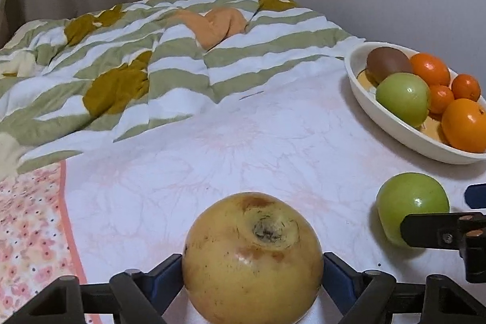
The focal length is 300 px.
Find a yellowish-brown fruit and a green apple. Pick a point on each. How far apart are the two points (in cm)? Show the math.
Yellowish-brown fruit: at (251, 259), depth ≈ 11.3 cm
Green apple: at (409, 193), depth ≈ 16.6 cm
Offset across the image ≈ 10.0 cm
Depth offset = 16.6 − 11.3 = 5.3 cm
Distance = √(offset across the image² + depth offset²) = √(10.0² + 5.3²) = 11.3 cm
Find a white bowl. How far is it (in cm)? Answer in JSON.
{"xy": [411, 137], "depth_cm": 22.0}
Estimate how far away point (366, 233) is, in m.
0.194
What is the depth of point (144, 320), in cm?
7.2
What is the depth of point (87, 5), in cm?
90.5
